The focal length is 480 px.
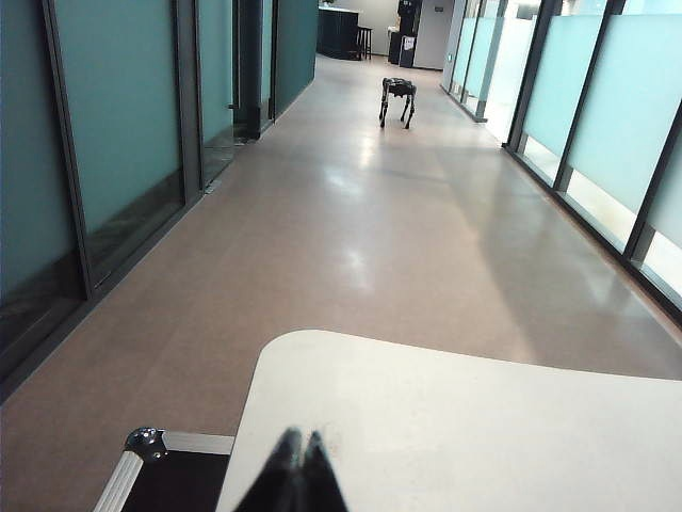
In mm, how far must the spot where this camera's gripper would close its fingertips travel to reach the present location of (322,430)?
247

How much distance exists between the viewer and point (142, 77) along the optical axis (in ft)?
6.191

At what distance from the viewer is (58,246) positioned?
57.90 inches

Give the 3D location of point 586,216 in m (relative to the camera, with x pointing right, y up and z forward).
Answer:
(1.414, 0.247, 2.905)

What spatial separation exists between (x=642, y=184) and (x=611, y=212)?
32.8 centimetres

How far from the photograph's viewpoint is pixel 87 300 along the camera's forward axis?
165.1 centimetres

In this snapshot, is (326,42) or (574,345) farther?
(326,42)

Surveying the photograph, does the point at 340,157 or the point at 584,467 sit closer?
the point at 584,467

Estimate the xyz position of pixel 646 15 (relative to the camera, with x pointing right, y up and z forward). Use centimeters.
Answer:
(152.0, 124.1, 247.9)

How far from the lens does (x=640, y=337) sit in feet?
6.144

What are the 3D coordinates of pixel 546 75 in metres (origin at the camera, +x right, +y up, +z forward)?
(1.511, 1.403, 3.748)

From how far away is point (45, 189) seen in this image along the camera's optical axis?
4.508ft

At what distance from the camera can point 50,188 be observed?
139.5 centimetres

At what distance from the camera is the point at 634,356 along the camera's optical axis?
1.754m

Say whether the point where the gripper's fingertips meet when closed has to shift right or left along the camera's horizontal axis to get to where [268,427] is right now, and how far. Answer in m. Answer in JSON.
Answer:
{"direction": "left", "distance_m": 0.046}

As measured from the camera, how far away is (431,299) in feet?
6.497

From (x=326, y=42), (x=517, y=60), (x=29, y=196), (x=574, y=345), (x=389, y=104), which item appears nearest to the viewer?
(x=29, y=196)

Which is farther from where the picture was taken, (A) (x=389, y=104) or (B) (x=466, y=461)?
(A) (x=389, y=104)

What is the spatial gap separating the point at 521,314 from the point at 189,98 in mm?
1836

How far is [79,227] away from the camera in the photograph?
1.541 meters

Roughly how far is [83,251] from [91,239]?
0.108 metres

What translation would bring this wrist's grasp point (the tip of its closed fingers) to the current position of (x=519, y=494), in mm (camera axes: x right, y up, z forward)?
(113, -108, 204)

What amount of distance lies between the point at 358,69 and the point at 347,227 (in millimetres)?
5780

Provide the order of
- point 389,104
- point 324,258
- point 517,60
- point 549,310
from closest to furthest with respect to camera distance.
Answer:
point 549,310, point 324,258, point 517,60, point 389,104

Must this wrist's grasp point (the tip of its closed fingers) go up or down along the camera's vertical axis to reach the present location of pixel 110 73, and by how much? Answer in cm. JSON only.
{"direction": "up", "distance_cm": 66.8}

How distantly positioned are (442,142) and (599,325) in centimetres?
300.1

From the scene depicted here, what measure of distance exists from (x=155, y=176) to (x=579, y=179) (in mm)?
2521
